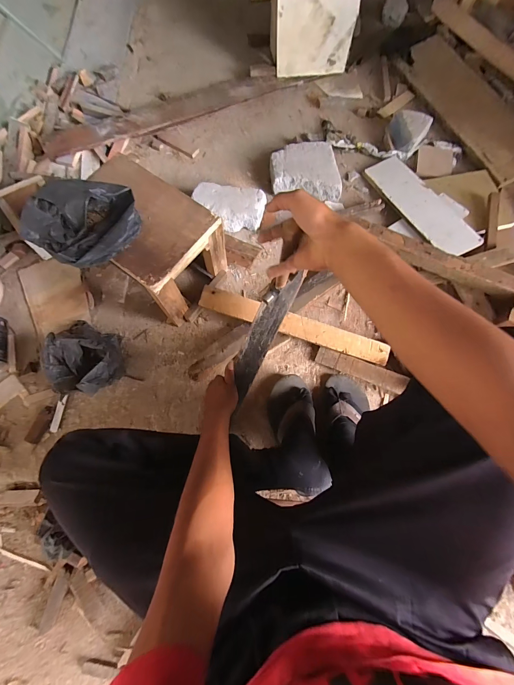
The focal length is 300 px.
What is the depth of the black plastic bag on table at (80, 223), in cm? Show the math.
Opposite edges: (19, 224), (141, 224)
Physical span ≈ 25.1 cm
Span in pixels = 141 - 19 = 122 px
Distance = focal length × physical span / span in pixels = 300 × 25.1 / 122 = 61.7 cm
